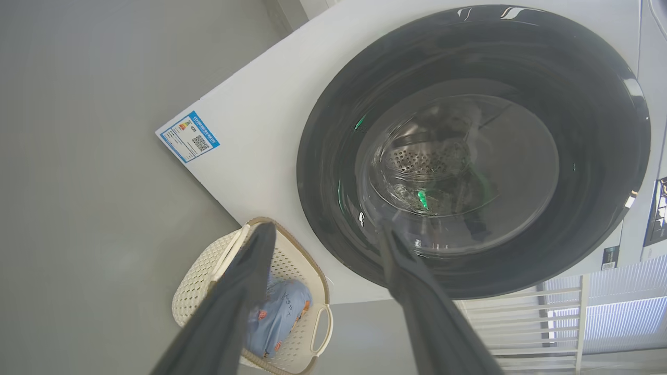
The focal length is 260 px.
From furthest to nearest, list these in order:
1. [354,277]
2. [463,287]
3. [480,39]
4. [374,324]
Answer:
1. [374,324]
2. [354,277]
3. [463,287]
4. [480,39]

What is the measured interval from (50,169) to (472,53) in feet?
1.792

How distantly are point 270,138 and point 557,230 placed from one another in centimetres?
46.8

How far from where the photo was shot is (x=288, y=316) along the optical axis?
1.640ft

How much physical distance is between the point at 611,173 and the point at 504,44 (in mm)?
222

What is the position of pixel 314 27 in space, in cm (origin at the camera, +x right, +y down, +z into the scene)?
(-2.2, -19.0, 30.6)

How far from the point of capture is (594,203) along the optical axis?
1.110ft

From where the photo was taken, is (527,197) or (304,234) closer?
(527,197)

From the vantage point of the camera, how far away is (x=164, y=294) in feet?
1.333

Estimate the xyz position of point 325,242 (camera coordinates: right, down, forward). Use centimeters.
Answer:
(-1.2, 10.9, 47.4)

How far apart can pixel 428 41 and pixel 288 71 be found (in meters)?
0.177

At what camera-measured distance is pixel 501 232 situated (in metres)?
0.431

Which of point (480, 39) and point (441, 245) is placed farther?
point (441, 245)

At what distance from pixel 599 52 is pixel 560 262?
0.309m

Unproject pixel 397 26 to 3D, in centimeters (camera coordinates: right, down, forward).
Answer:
(7.6, -18.3, 29.1)

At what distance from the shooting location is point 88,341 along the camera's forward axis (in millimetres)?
308

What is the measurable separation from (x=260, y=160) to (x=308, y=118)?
13.2cm

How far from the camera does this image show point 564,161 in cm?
33.5

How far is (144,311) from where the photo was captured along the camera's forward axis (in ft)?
1.233

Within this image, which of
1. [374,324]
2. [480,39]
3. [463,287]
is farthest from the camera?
[374,324]

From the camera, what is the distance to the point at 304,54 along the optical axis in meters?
0.325

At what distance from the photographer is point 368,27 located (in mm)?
297

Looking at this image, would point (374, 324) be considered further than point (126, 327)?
Yes
